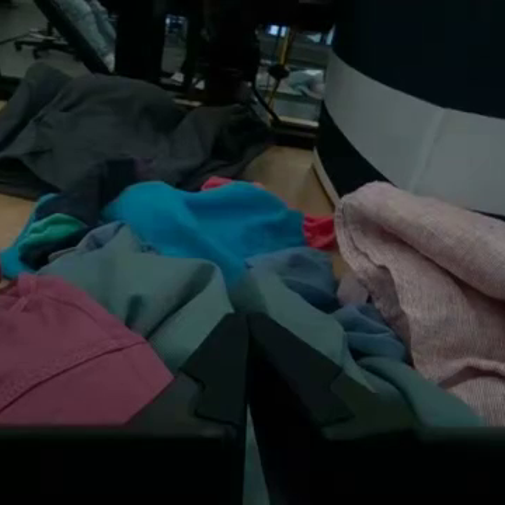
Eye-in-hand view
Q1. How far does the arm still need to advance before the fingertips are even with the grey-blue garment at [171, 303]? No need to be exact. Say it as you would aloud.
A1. fifty-three millimetres

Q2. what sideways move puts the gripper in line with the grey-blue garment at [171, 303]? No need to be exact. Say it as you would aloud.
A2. left: twenty-one millimetres

